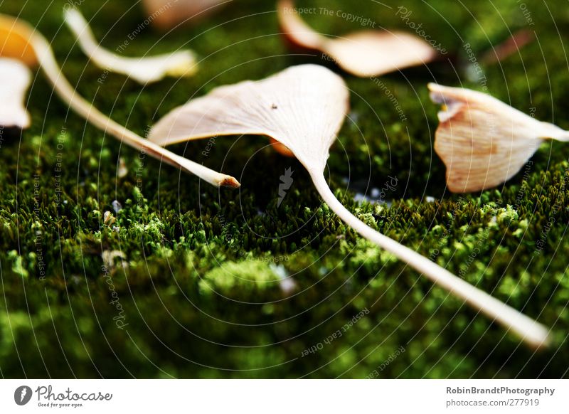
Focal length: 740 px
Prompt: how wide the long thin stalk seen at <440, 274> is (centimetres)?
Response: 0.2

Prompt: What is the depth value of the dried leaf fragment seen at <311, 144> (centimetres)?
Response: 12.0

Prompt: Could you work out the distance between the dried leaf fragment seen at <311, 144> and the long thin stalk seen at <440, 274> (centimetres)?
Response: 3.0

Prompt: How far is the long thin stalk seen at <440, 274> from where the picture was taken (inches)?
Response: 4.2

